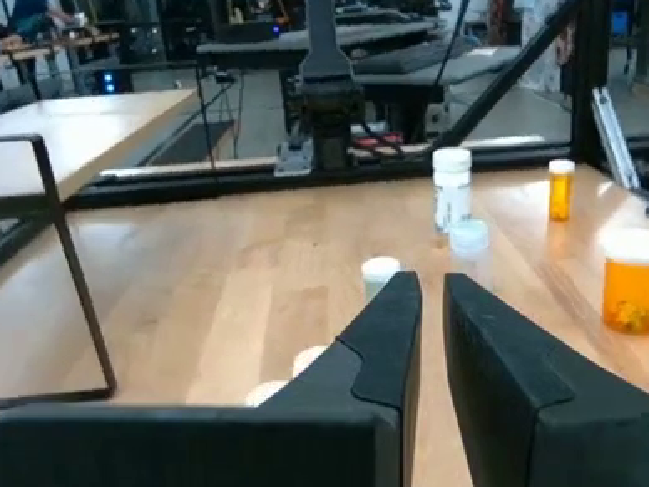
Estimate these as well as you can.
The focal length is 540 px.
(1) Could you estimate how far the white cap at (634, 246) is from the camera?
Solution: 0.380 metres
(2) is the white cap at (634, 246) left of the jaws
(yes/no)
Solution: no
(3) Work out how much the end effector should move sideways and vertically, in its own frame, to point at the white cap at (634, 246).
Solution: right: 0.171 metres, down: 0.099 metres
